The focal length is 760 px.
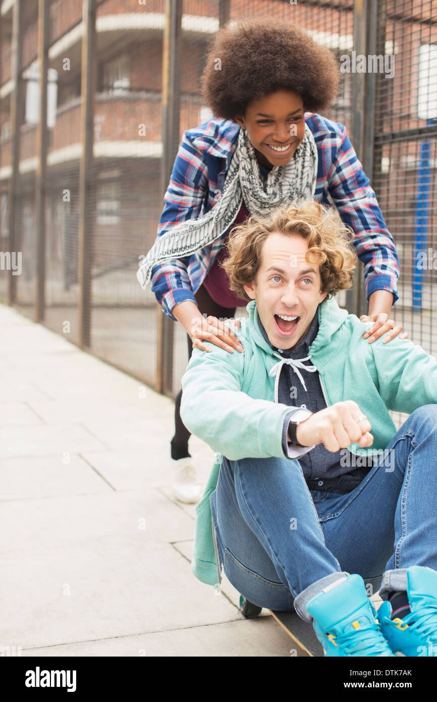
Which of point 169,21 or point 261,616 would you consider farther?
point 169,21

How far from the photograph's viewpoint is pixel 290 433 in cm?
160

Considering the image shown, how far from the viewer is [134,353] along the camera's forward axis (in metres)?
6.45

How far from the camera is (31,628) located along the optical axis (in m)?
2.27

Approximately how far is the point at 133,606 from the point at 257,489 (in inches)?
36.8

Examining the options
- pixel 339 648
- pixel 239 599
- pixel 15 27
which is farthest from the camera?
pixel 15 27

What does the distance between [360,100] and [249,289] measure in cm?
194

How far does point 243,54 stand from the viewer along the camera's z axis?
8.04 ft

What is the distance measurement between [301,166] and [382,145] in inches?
52.0

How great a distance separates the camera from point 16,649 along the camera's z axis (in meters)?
2.13

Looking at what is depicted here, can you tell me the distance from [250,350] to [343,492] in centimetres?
45

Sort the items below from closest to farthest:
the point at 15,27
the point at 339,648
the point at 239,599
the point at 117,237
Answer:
the point at 339,648 < the point at 239,599 < the point at 117,237 < the point at 15,27

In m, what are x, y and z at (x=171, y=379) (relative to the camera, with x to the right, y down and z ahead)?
(-0.35, 0.21, 5.66)

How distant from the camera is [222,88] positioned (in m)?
2.51

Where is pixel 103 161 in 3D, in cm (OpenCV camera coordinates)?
(-104, -172, 689)

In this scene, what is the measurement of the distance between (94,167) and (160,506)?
4.58 metres

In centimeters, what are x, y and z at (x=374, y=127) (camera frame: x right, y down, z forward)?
(76, -109, 369)

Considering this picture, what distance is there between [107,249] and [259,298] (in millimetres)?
5094

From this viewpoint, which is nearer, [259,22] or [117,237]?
[259,22]

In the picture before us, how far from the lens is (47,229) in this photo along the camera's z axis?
1007cm

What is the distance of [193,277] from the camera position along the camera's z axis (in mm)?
2818

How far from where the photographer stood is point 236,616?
240 centimetres
